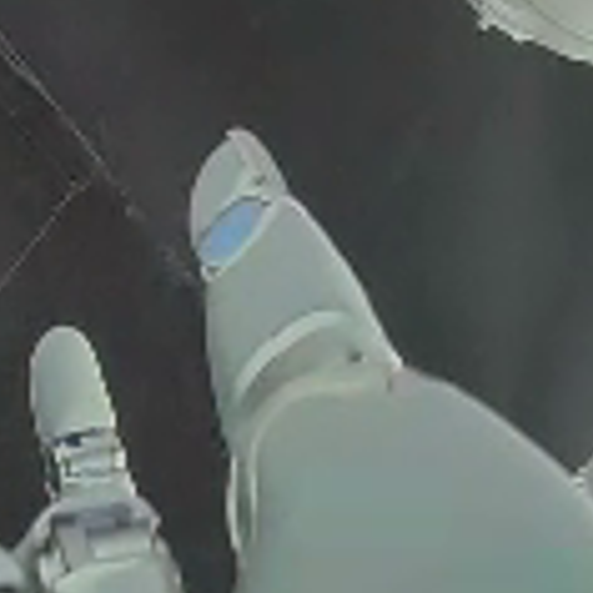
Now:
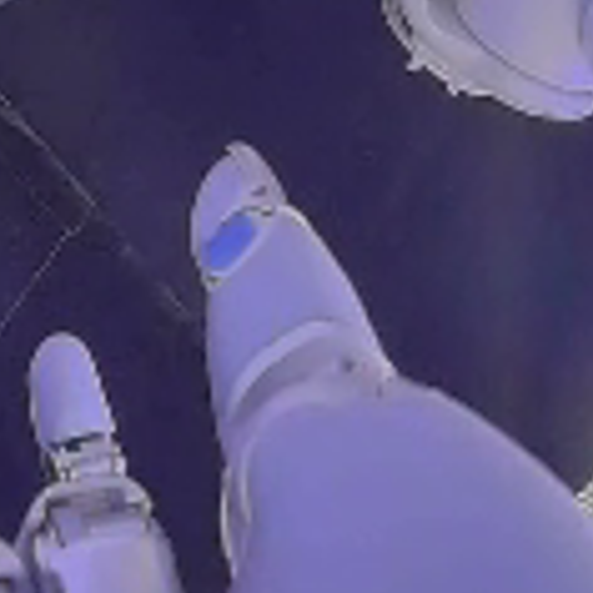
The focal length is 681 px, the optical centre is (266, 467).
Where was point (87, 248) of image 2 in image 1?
[93, 206]
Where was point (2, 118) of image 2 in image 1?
[13, 72]
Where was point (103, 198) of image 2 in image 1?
[110, 157]
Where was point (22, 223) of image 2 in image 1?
[30, 178]
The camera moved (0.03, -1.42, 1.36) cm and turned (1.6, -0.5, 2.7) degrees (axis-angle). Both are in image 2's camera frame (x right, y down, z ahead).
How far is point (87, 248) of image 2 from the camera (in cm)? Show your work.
Match in image 1: (93, 206)
Lens distortion: too large to triangulate
Estimated depth ≈ 98.1 cm
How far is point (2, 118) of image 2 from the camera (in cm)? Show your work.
Match in image 1: (13, 72)
Lens distortion: too large to triangulate
Estimated depth ≈ 88.8 cm
